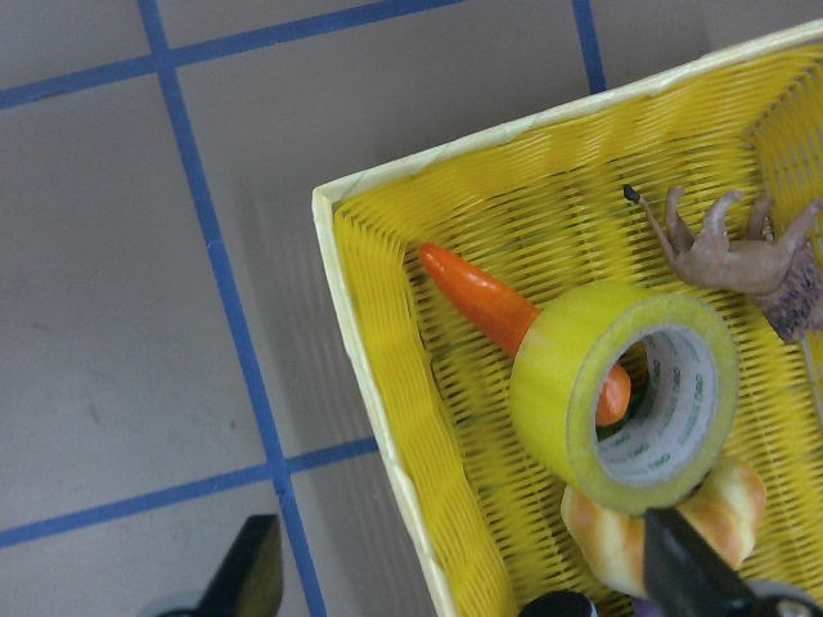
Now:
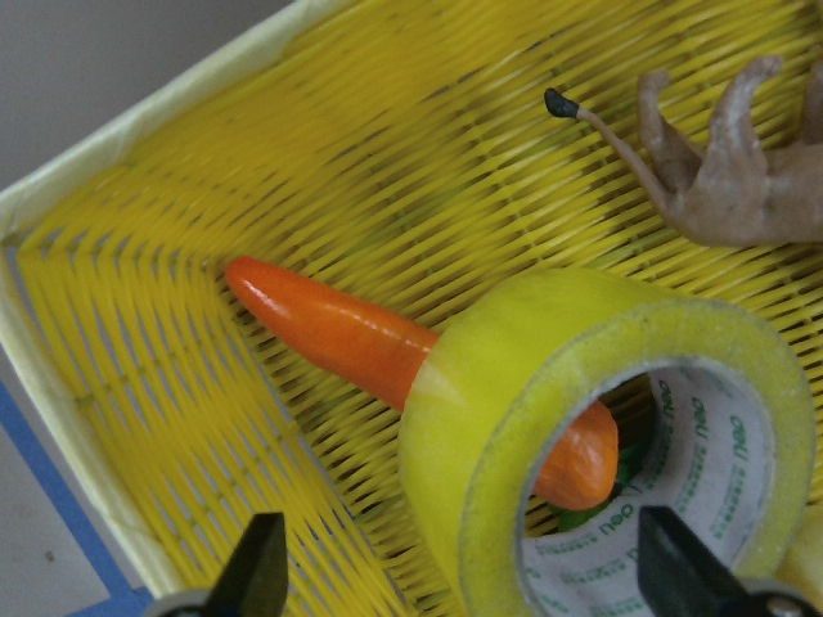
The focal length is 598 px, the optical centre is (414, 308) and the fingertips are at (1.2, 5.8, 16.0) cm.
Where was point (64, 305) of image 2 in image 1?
[348, 247]
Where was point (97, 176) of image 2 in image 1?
[397, 179]
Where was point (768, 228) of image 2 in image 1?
[725, 279]
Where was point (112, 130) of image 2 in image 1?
[420, 157]
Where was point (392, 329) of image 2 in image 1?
[515, 300]
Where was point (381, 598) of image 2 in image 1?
[462, 480]
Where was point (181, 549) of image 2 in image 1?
[389, 402]
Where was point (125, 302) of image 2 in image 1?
[369, 255]
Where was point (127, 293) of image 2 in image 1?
[371, 250]
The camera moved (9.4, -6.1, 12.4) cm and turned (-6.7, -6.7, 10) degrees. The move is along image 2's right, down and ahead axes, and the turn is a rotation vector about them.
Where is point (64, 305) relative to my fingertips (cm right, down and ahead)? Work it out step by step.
Match in image 1: (348, 247)
Lens distortion: small
Without the rotation = (348, 247) rotated by (6.7, 6.7, -10) degrees = (402, 183)
Disparity in x = 402 - 64 = 338 px
Pixels from centre = 402 - 414 = -12 px
Depth = (focal length * move right - pixels from centre * move ahead) / disparity = (598 * 9.4 - (-12) * 12.4) / 338 = (5621.2 - (-148.8)) / 338 = 5770 / 338 = 17.1 cm
Right of the camera = (x - centre x) * depth / focal length = (64 - 414) * 17.1 / 598 = -10.0 cm
Down from the camera = (y - centre y) * depth / focal length = (305 - 308) * 17.1 / 598 = -0.1 cm
Offset = (right, down, depth) - fingertips = (-10.0, -0.1, 17.1) - (1.2, 5.8, 16.0) = (-11.2, -5.9, 1.1) cm
If I closed now, would that point be between the fingertips? no
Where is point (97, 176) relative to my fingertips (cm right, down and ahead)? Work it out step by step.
Match in image 1: (397, 179)
Lens distortion: small
Without the rotation = (397, 179) rotated by (6.7, 6.7, -10) degrees = (438, 103)
Disparity in x = 438 - 97 = 341 px
Pixels from centre = 438 - 414 = 24 px
Depth = (focal length * move right - pixels from centre * move ahead) / disparity = (598 * 9.4 - 24 * 12.4) / 341 = (5621.2 - 297.6) / 341 = 5323.6 / 341 = 15.6 cm
Right of the camera = (x - centre x) * depth / focal length = (97 - 414) * 15.6 / 598 = -8.3 cm
Down from the camera = (y - centre y) * depth / focal length = (176 - 308) * 15.6 / 598 = -3.4 cm
Offset = (right, down, depth) - fingertips = (-8.3, -3.4, 15.6) - (1.2, 5.8, 16.0) = (-9.5, -9.2, -0.4) cm
If I closed now, would that point be between the fingertips? no
